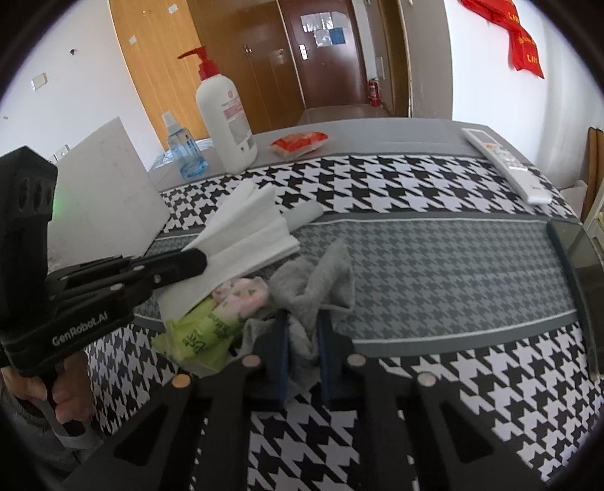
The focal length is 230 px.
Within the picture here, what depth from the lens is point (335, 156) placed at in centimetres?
27.8

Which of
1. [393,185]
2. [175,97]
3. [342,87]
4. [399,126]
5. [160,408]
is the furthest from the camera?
[342,87]

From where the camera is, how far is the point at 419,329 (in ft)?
0.400

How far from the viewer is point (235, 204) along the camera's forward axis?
16.2 centimetres

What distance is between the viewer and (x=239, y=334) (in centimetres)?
13.2

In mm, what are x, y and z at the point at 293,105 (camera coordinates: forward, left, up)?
(2528, 123, 1954)

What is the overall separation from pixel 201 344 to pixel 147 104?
5.685 feet

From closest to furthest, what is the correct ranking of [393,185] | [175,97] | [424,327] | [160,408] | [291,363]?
[160,408]
[291,363]
[424,327]
[393,185]
[175,97]

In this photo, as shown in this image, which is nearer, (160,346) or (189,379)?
(189,379)

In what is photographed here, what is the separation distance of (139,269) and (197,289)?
0.138 feet

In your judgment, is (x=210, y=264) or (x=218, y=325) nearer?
(x=218, y=325)

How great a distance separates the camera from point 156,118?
113.2 centimetres

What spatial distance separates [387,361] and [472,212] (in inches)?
6.26

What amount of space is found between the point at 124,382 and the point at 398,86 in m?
2.828

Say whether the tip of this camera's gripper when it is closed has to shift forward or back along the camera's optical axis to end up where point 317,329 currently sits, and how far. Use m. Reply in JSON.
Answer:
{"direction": "back", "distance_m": 0.025}

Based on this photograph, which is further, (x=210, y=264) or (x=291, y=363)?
(x=210, y=264)

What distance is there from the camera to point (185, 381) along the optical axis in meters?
0.064

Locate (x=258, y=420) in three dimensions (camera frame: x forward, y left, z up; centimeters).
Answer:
(10.6, 2.5, -9.3)

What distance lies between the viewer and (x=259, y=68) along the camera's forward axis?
1523mm

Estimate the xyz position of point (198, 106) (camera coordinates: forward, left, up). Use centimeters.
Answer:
(22.8, 13.3, 19.2)

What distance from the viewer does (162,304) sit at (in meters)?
0.127

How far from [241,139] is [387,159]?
0.640ft

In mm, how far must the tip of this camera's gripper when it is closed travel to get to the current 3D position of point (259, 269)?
59

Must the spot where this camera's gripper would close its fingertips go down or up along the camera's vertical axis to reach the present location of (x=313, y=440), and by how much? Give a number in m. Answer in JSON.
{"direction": "down", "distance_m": 0.061}

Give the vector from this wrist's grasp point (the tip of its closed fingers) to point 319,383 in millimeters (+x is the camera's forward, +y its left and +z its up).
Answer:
(-14, -8, -34)

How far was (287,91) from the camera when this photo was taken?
2.315 metres

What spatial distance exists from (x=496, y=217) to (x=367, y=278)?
5.83 inches
